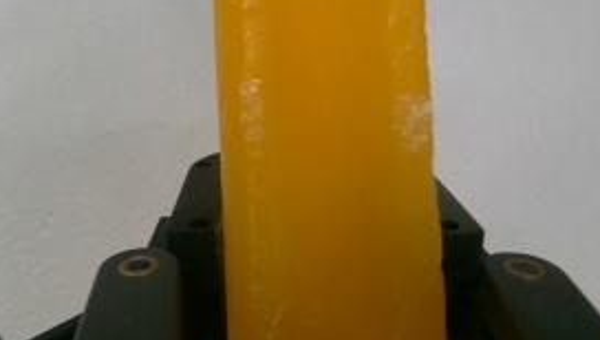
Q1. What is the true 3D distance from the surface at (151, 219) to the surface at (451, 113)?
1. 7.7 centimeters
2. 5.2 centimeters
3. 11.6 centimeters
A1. 3. 11.6 centimeters

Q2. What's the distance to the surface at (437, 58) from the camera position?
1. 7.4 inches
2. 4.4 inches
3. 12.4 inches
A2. 1. 7.4 inches

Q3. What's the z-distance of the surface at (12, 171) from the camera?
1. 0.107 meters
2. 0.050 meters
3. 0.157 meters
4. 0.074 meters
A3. 3. 0.157 meters

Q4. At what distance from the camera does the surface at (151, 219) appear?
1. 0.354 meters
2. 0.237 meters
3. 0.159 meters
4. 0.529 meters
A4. 3. 0.159 meters

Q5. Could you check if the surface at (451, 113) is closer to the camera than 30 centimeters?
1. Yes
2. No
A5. 1. Yes

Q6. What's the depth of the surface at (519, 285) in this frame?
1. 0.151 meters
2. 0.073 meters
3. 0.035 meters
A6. 2. 0.073 meters

